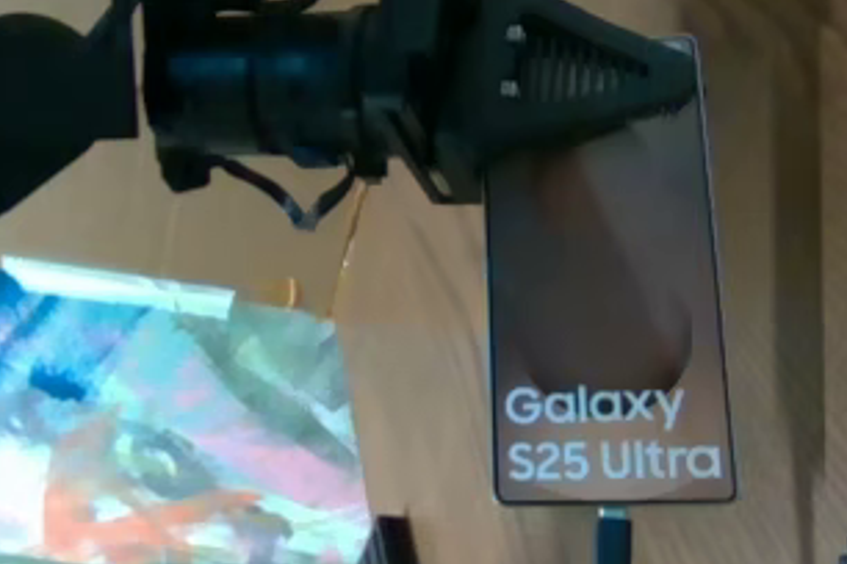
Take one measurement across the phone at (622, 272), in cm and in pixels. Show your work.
Actual span ≈ 7.3 cm
Opposite edges: (487, 277), (717, 270)
Apparent span = √((717 - 487)² + (277 - 270)²) = 230 px
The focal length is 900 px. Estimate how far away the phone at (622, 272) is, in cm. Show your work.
Distance = focal length · actual span / apparent span = 900 · 7.3 / 230 = 28.6 cm
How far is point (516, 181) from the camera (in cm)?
30.9
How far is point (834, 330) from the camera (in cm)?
28.0
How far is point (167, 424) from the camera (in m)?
1.048
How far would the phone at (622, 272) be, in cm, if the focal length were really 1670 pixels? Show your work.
Distance = focal length · actual span / apparent span = 1670 · 7.3 / 230 = 53.0 cm
